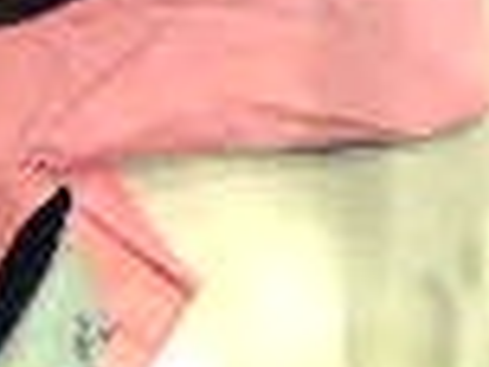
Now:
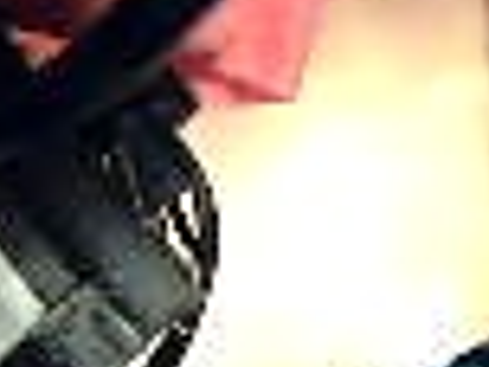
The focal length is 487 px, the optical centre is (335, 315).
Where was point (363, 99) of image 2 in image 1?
[226, 341]
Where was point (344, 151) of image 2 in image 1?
out of view
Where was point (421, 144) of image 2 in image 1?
out of view
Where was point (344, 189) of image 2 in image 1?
out of view
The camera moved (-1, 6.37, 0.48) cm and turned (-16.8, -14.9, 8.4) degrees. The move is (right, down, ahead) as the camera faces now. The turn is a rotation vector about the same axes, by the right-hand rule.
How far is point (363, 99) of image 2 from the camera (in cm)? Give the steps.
In image 1: (226, 341)
Lens distortion: too large to triangulate
Depth ≈ 27.4 cm
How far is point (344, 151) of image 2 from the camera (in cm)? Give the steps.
In image 1: out of view, so can't triangulate
Depth ≈ 27.8 cm
